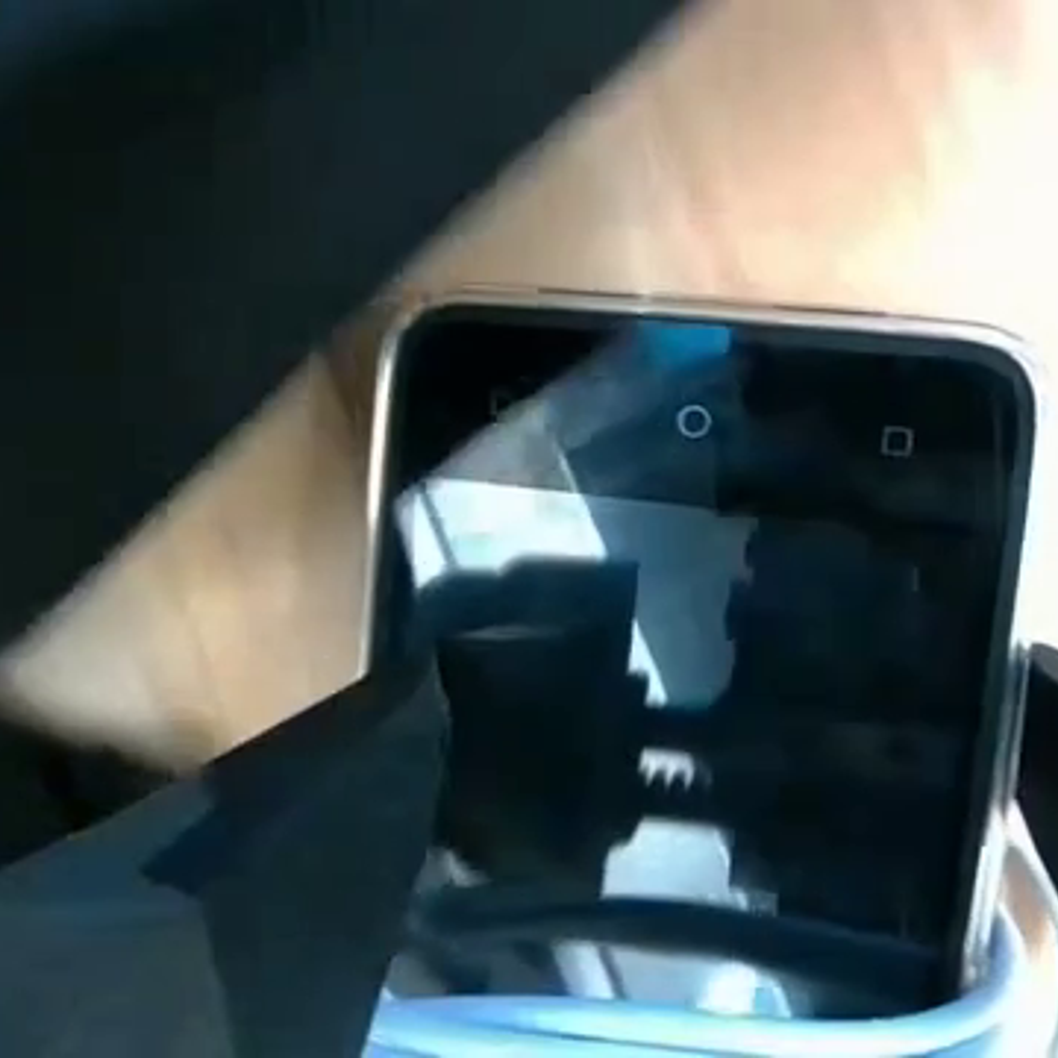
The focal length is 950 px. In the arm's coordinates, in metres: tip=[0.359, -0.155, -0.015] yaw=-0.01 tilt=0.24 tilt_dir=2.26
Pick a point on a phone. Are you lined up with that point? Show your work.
Phone: pixel (697, 636)
Where the gripper would land: (732, 694)
Error right in the picture ≈ -0.004 m
Error up in the picture ≈ 0.008 m
Picture right, in the arm's axes = (cos(yaw), sin(yaw)) = (cos(-0.01), sin(-0.01)) = (1.000, -0.010)
Picture up, in the arm's axes = (-sin(yaw), cos(yaw)) = (0.010, 1.000)
Move = error right × picture right + error up × picture up = -0.004 × (1.000, -0.010) + 0.008 × (0.010, 1.000) = (-0.004, 0.008) m
Target = tip + move = (0.359, -0.155) + (-0.004, 0.008) = (0.355, -0.147) m
Length of the move = √((-0.004)² + 0.008²) = 0.009 m
Lined up (within 0.02 m)? 0.009 < 0.02, so yes
